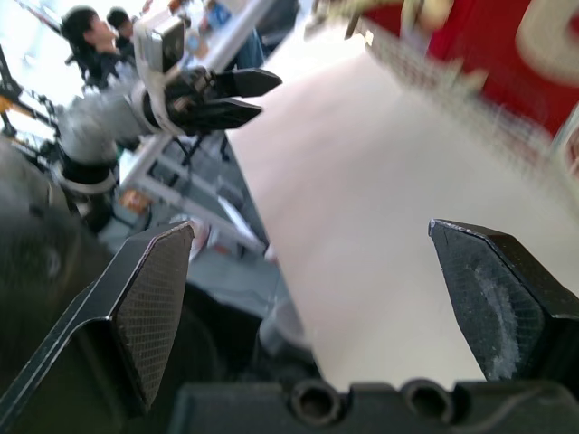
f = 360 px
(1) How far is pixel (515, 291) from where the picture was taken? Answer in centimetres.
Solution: around 6.6 cm
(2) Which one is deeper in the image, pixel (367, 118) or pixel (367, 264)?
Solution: pixel (367, 118)
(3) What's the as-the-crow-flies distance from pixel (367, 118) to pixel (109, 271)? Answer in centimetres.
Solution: around 34.0 cm
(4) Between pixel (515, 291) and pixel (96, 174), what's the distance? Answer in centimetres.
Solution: around 45.0 cm
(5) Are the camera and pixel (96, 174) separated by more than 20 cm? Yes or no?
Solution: yes
